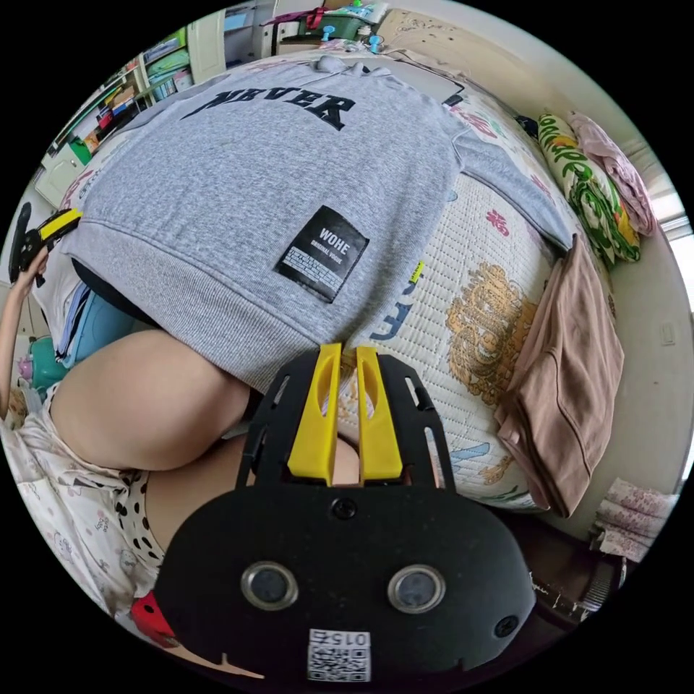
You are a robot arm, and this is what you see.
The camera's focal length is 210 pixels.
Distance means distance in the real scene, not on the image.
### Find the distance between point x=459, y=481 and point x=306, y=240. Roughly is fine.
Approx. 433 millimeters

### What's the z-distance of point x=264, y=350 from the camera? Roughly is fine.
Approx. 213 millimeters

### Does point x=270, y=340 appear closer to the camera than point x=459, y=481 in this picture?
Yes

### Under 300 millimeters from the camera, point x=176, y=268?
Yes

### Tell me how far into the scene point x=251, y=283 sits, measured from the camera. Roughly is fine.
Approx. 196 millimeters

